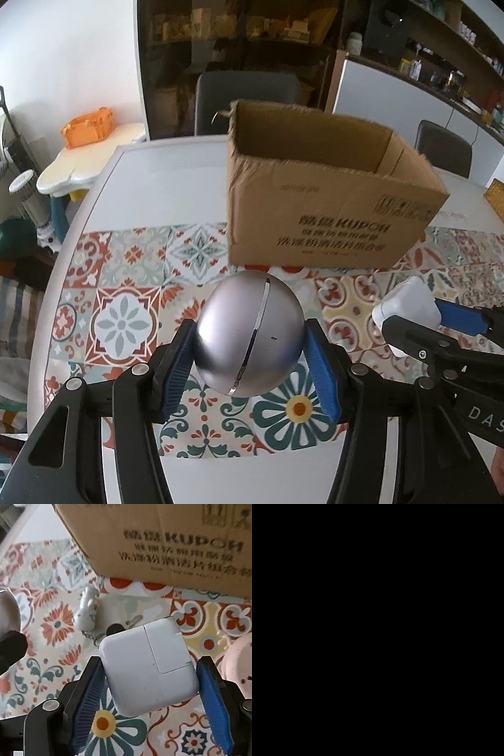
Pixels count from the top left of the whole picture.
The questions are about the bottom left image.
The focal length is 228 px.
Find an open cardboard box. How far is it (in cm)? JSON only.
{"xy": [184, 528], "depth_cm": 16.9}
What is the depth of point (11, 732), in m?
0.059
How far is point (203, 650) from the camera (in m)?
0.221
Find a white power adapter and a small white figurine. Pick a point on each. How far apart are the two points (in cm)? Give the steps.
White power adapter: pixel (151, 668), depth ≈ 9.9 cm
Small white figurine: pixel (88, 612), depth ≈ 24.2 cm
Difference across the image ≈ 7.1 cm
Depth difference = 24.2 - 9.9 = 14.3 cm
Distance = sqrt(difference across the image^2 + depth difference^2) = sqrt(7.1^2 + 14.3^2) = 16.0 cm
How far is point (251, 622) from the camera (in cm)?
22.5
